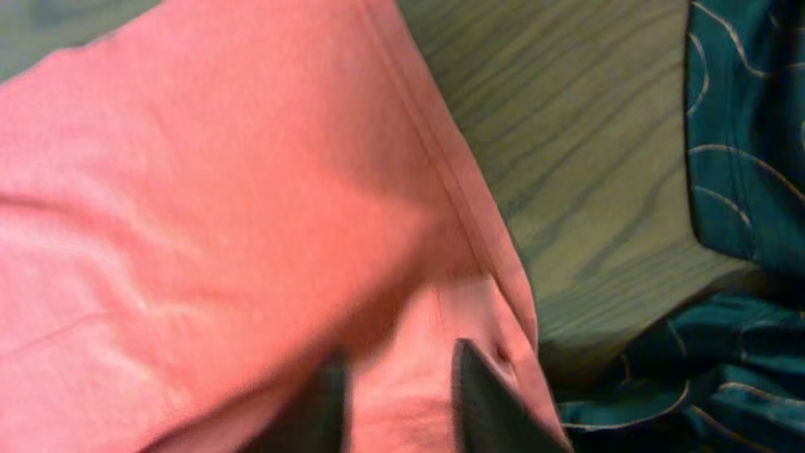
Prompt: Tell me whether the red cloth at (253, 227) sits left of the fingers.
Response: Yes.

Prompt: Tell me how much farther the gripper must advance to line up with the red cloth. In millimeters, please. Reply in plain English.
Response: The fingertips would come level with the red cloth after a forward move of 116 millimeters.

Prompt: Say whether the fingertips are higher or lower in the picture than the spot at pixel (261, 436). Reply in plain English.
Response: In the picture, the fingertips appear higher than the spot at pixel (261, 436).

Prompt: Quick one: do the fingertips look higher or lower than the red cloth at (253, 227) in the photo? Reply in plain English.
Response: The fingertips are lower in the photo.

